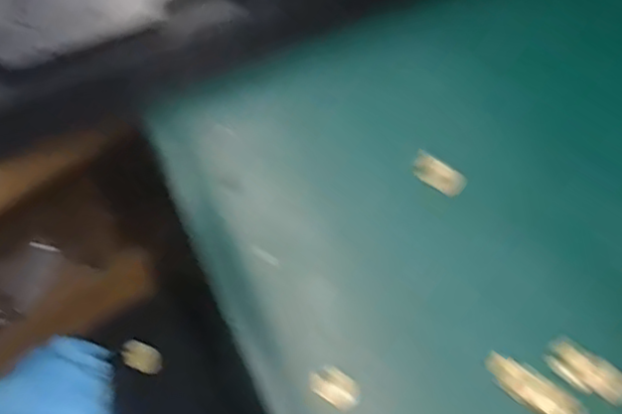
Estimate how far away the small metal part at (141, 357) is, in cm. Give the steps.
Edges: (121, 349), (162, 366)
Physical span: about 3.7 cm
Span in pixels = sqrt((162 - 121)^2 + (366 - 349)^2) = 44 px
Focal length: about 690 px
Distance = focal length * physical span / span in pixels = 690 * 3.7 / 44 = 58.0 cm
